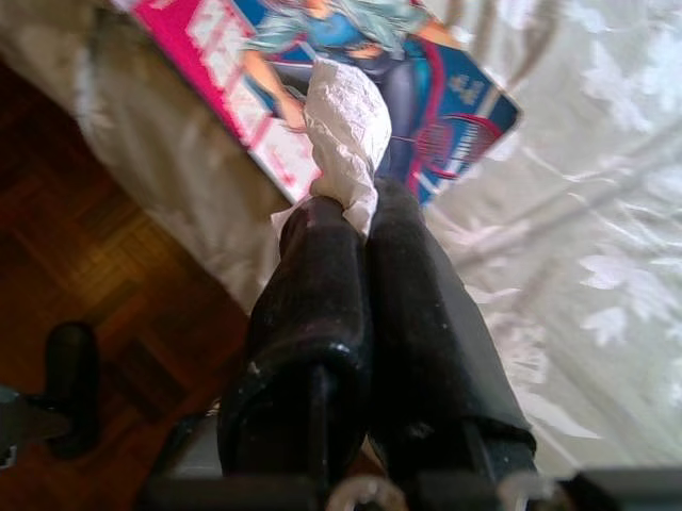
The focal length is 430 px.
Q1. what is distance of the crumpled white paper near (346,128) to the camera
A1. Somewhere near 8.9 cm.

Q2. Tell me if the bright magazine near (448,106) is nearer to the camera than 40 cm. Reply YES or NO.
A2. YES

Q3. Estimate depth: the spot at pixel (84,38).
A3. About 25.9 cm from the camera.

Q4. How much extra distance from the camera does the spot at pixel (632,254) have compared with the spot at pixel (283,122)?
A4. About 3.9 cm.

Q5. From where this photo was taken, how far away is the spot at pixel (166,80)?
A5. Its depth is about 25.8 cm.

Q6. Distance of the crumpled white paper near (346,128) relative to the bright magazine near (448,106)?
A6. approx 19.4 cm

